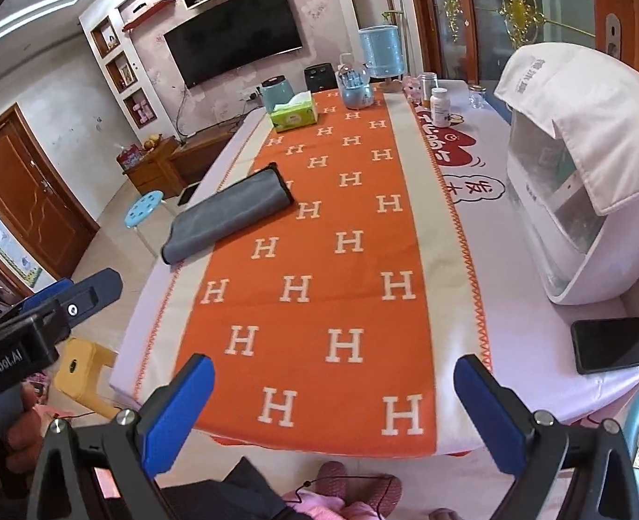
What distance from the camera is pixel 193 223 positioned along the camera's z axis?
60.1cm

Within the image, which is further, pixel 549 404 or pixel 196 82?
pixel 196 82

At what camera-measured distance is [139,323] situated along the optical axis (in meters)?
0.468

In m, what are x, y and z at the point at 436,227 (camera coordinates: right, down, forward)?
(0.186, -0.054, 0.426)

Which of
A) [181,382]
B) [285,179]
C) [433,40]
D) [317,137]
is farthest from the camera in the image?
[433,40]

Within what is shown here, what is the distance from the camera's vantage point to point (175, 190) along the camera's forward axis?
2.439m

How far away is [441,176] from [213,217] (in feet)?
1.552

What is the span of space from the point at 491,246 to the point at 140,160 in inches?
109.45

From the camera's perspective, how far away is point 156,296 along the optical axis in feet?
1.638

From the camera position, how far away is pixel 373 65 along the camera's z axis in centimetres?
79.4

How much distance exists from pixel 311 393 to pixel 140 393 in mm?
301

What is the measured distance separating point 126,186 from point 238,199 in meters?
3.740

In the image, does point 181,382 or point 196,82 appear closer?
point 181,382

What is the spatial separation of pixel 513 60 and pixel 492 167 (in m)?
0.274

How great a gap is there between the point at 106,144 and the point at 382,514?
4.455 meters

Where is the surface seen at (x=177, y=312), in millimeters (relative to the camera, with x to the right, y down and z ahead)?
(-252, 91, 454)

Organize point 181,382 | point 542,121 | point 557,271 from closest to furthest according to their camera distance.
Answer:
1. point 181,382
2. point 542,121
3. point 557,271

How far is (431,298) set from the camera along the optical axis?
1.153 feet

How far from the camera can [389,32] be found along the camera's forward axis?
0.690m

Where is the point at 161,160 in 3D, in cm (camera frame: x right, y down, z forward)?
(-145.4, -91.3, 220.9)

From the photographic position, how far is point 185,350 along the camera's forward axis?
1.310ft

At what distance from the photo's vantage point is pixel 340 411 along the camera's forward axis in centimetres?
29.0

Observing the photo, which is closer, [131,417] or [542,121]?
[131,417]
